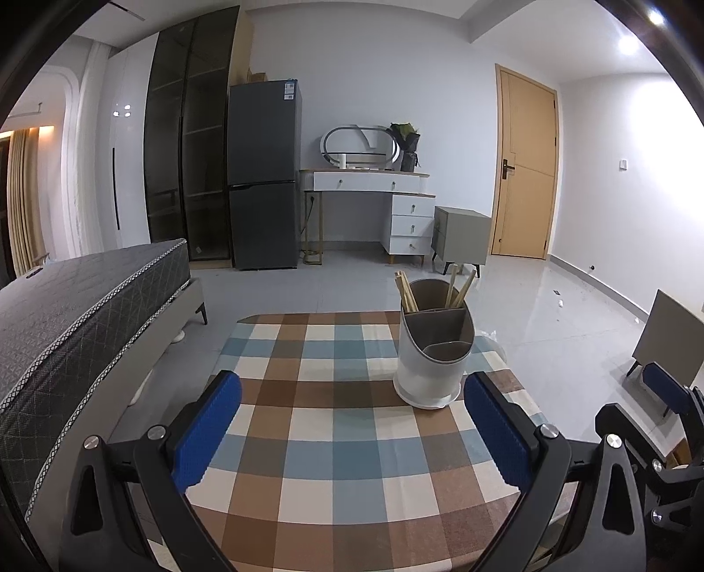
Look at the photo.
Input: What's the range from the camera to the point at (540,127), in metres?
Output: Looking through the camera, the point at (540,127) is about 1.918 metres away.
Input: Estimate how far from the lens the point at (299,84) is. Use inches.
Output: The camera is separated from the point at (299,84) by 68.1 inches.
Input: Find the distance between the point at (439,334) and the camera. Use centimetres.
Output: From the viewpoint of this photo, the point at (439,334) is 39.6 centimetres away.
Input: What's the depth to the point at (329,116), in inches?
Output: The point at (329,116) sits 74.2 inches from the camera.
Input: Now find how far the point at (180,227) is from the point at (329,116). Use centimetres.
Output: The segment joining the point at (329,116) and the point at (180,227) has a length of 152.2 centimetres.
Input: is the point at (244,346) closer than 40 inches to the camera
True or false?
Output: true
